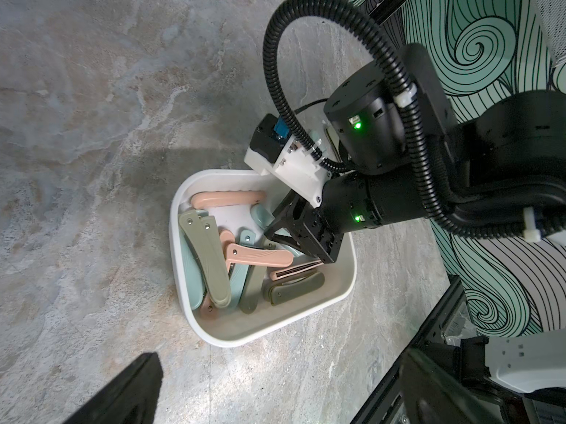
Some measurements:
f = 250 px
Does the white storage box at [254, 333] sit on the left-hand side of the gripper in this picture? yes
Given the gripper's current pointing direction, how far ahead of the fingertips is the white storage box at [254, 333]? 11.5 cm
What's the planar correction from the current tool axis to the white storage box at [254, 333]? left 2.5 cm and down 12.1 cm
